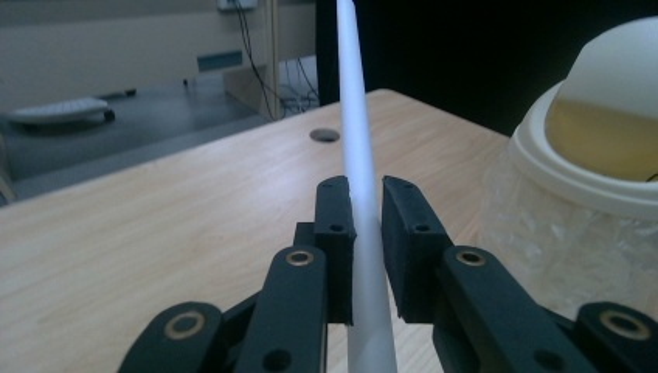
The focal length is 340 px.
What depth does the camera see the spot at [75, 319] at, in centimetres?
26.9 centimeters
Is the spot at [67, 280] in front of the spot at [135, 86], as seen from the camera? Write 1 for yes and 0 for no.
1
is the spot at [382, 331] behind the spot at [457, 179] depth-wise
Write 1 for yes and 0 for no.
0
